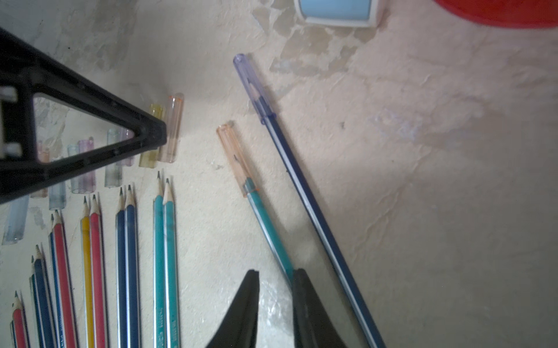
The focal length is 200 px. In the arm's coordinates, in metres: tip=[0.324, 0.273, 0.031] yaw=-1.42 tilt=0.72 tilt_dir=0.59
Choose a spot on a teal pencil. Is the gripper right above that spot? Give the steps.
Teal pencil: at (173, 326)
Going straight down, the gripper lands at: (286, 274)
Error right in the picture ≈ -0.081 m
Error up in the picture ≈ -0.040 m
Picture right, in the arm's axes = (cos(yaw), sin(yaw)) = (cos(-1.42), sin(-1.42)) = (0.150, -0.989)
Picture up, in the arm's axes = (-sin(yaw), cos(yaw)) = (0.989, 0.150)
Move = error right * picture right + error up * picture up = -0.081 * (0.150, -0.989) + (-0.040) * (0.989, 0.150) = (-0.052, 0.074) m
Goal = tip + move = (0.324, 0.273) + (-0.052, 0.074) = (0.272, 0.347) m
Length of the move = sqrt((-0.052)^2 + 0.074^2) = 0.090 m
Lined up (within 0.02 m)? 0.090 >= 0.02, so no
